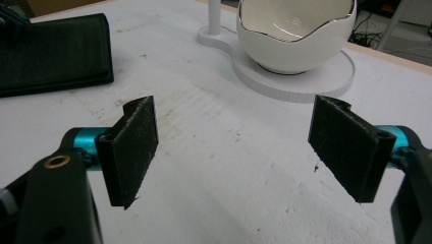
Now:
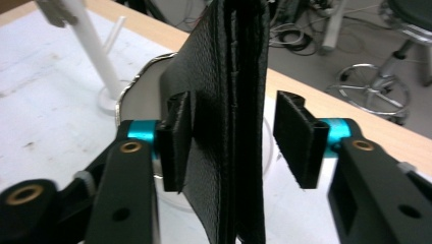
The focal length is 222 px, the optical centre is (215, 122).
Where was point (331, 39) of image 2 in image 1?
hidden
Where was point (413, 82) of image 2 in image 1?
out of view
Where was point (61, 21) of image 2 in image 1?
out of view
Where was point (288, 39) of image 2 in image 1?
hidden
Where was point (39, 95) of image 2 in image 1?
[147, 32]
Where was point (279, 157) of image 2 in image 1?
[358, 81]
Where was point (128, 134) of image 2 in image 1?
on the gripper
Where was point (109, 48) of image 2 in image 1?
out of view
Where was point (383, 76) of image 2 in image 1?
out of view
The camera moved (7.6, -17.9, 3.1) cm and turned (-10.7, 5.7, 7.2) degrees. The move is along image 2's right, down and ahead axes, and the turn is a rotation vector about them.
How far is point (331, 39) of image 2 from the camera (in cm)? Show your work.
Match in image 1: hidden, so can't triangulate
Depth ≈ 135.8 cm
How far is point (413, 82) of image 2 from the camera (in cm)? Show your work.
Match in image 1: out of view, so can't triangulate
Depth ≈ 126.2 cm
